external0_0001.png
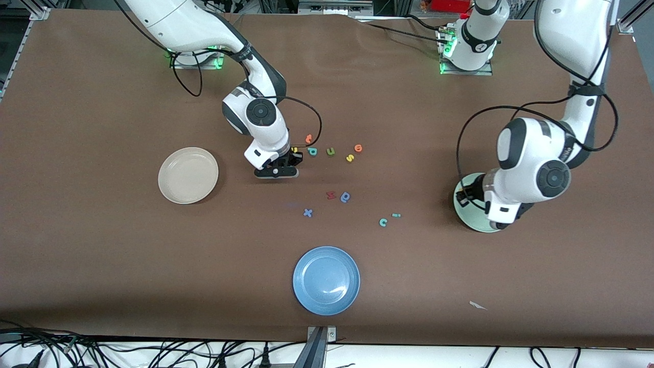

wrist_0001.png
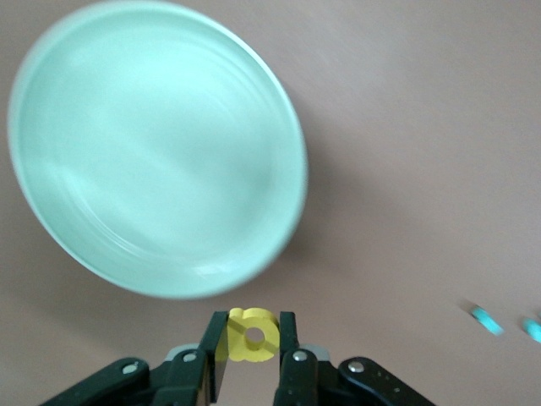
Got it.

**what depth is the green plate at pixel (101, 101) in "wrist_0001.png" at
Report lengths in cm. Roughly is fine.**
23 centimetres.

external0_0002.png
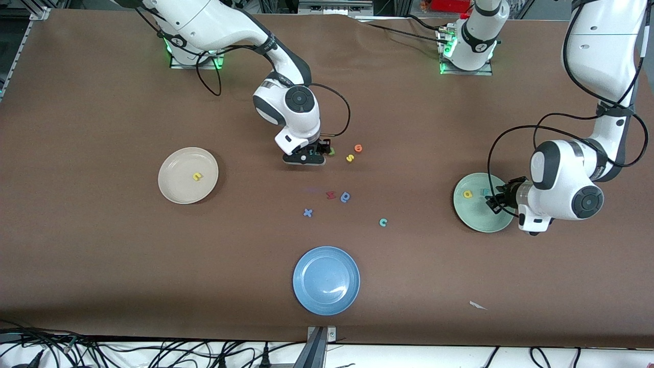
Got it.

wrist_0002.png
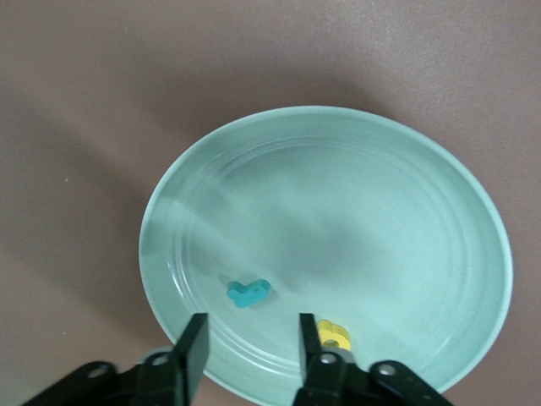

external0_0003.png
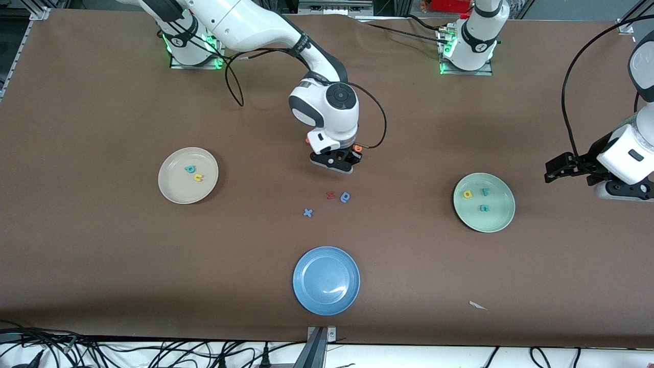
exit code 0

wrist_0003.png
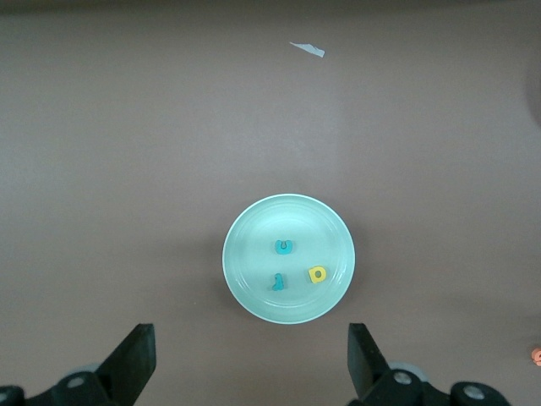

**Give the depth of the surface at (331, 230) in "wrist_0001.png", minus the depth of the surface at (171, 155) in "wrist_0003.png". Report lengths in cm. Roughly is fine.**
-25 centimetres.

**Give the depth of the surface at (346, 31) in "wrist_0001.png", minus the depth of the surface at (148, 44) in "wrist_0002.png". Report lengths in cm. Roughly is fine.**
4 centimetres.

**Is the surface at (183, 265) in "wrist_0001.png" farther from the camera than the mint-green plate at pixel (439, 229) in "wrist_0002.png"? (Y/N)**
Y.

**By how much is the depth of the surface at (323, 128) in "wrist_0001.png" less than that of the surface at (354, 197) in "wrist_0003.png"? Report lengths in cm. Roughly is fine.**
28 centimetres.

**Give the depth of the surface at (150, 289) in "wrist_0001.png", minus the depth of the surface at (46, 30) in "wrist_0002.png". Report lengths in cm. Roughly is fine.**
8 centimetres.

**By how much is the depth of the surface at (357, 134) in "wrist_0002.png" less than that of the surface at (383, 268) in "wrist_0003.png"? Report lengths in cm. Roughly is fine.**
36 centimetres.

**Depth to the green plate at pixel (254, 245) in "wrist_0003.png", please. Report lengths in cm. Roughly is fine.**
51 centimetres.

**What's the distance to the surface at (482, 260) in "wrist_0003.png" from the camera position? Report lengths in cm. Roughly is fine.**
51 centimetres.

